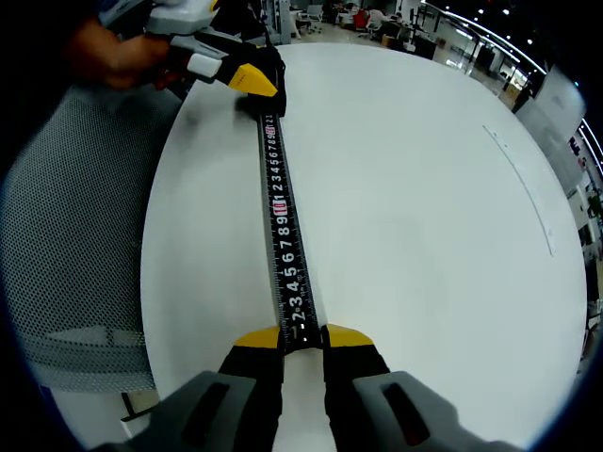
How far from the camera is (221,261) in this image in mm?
146

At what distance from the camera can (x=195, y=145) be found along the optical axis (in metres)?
0.20

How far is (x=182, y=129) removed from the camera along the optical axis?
22.0 cm

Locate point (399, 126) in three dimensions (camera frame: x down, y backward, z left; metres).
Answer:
(-0.137, -0.210, -0.124)

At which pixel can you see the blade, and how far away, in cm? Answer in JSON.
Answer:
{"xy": [282, 226], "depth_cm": 13.5}

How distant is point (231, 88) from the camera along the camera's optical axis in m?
0.26

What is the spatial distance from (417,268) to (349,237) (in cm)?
6.3

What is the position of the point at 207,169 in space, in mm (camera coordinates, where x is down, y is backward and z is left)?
(-66, -184, 101)

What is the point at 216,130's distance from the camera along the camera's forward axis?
211 millimetres

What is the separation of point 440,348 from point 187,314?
0.21 m

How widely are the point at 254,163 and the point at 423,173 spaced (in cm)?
17.6

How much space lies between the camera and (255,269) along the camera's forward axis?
0.470 ft

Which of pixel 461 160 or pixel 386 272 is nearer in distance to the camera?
pixel 386 272

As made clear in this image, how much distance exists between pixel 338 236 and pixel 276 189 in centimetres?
6.0

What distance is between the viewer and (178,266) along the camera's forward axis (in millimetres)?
144

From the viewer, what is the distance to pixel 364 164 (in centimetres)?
18.1

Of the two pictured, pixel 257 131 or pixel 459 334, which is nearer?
pixel 459 334
